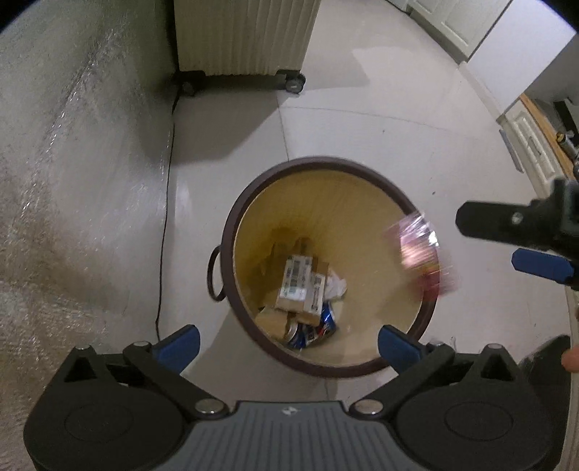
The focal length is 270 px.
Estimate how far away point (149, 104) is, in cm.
36.2
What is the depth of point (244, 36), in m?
0.48
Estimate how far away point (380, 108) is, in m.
0.74
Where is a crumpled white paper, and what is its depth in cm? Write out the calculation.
Location: (335, 286)
Edges: (334, 299), (338, 275)
Size in pixels = √((338 - 334)² + (299 - 275)²) = 24 px
True size ≈ 4.4 cm
Depth = focal length · true size / size in pixels = 270 · 4.4 / 24 = 49.5 cm
